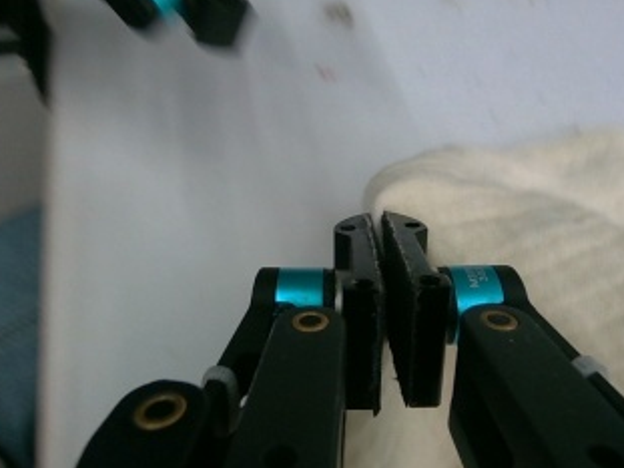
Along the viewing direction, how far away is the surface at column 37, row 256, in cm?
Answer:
27.2 cm
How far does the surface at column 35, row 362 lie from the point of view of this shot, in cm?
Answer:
25.1 cm
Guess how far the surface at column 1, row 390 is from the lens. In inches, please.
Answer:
9.7 in
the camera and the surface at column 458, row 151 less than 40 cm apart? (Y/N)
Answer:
Y
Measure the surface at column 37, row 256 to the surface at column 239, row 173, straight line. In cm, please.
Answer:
15.3 cm
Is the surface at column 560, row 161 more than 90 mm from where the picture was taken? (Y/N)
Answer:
Y
